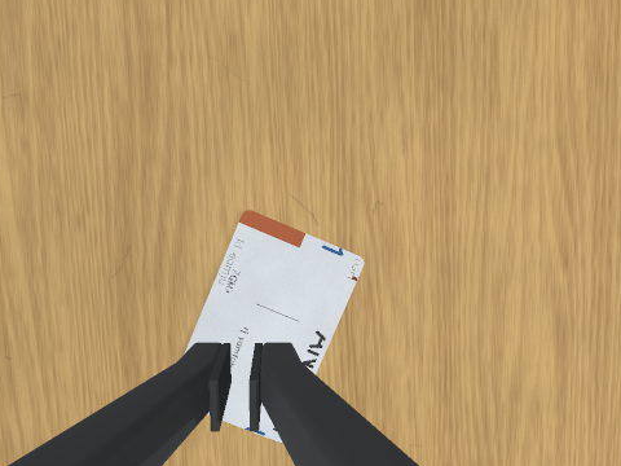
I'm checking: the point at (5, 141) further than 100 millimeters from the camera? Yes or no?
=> Yes
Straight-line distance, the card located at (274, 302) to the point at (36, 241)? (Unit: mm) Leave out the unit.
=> 99
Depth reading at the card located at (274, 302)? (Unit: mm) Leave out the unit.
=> 197
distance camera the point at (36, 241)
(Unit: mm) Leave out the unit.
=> 187
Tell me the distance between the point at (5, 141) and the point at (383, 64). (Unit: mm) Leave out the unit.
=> 152
